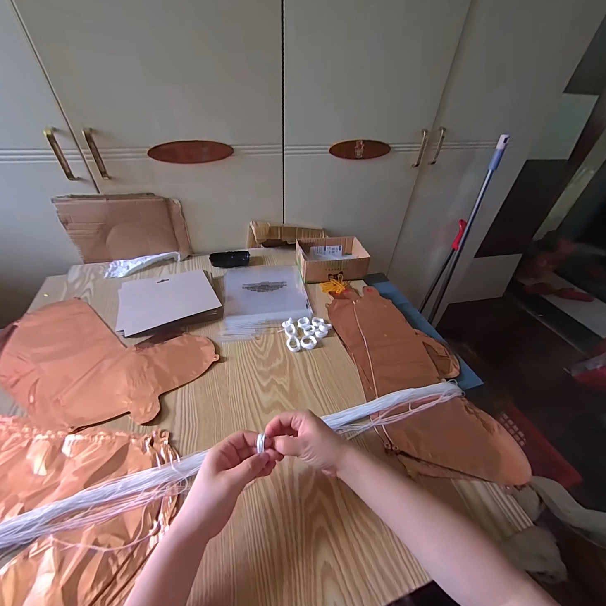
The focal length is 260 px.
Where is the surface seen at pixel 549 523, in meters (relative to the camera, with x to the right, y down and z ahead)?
(0.572, 0.512, 0.614)

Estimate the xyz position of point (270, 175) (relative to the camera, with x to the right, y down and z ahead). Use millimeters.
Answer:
(-94, -369, 763)

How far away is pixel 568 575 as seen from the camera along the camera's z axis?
56.8 centimetres

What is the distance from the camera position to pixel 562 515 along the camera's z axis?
0.59 metres

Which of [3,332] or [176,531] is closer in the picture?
[176,531]

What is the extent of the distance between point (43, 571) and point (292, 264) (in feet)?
2.34

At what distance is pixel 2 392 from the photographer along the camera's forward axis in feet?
1.50

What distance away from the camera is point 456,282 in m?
1.44

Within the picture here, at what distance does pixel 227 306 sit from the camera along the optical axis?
2.129 feet

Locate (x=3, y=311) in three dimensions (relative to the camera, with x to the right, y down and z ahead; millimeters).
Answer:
(-1001, 28, 883)

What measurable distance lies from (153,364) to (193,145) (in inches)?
20.95

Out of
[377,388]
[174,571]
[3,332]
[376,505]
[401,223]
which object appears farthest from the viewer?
[401,223]

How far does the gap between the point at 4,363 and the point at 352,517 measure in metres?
0.67

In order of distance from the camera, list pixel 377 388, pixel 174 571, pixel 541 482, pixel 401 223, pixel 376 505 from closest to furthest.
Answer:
pixel 174 571 → pixel 376 505 → pixel 377 388 → pixel 541 482 → pixel 401 223

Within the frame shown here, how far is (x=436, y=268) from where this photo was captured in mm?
1306

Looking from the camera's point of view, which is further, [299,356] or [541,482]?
[541,482]

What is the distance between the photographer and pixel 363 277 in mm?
772

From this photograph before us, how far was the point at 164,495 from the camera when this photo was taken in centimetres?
35.1

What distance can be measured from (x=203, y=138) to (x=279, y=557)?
0.82m

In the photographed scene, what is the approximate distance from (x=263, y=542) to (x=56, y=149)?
0.82 metres

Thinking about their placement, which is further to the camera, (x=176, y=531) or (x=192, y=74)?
(x=192, y=74)

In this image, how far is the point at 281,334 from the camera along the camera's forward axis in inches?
23.01

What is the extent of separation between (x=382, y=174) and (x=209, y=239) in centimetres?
59.9
